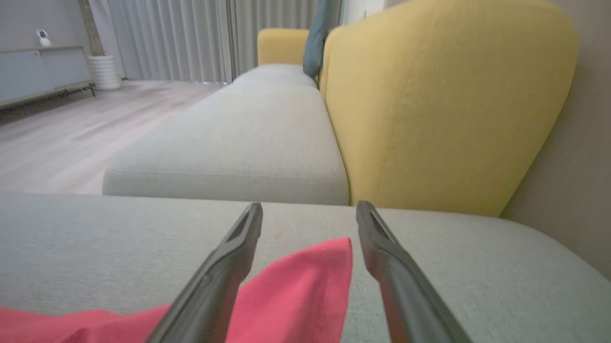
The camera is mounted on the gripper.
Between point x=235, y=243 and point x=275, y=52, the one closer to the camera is point x=235, y=243.
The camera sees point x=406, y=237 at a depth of 30.0 centimetres.
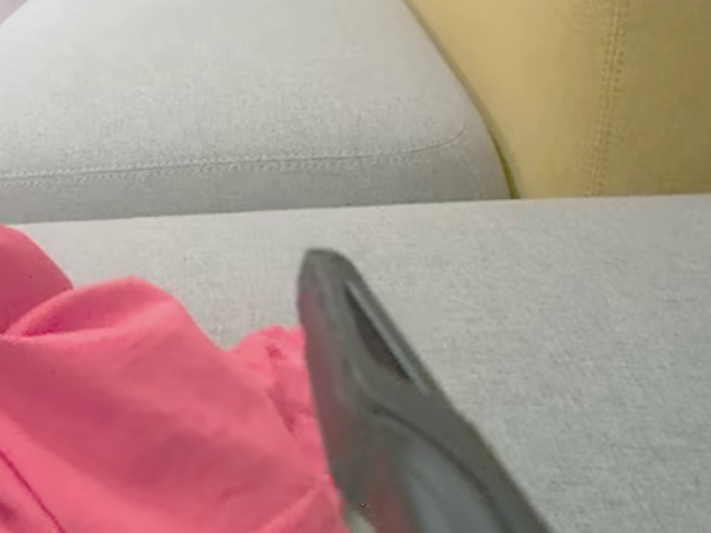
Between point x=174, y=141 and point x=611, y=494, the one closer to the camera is point x=611, y=494.
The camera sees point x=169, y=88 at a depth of 67.8 centimetres.
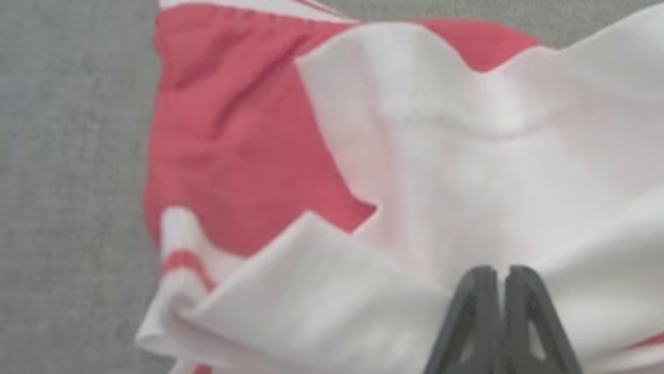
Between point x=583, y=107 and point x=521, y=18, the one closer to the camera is point x=583, y=107.
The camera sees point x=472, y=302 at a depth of 8.8 centimetres.
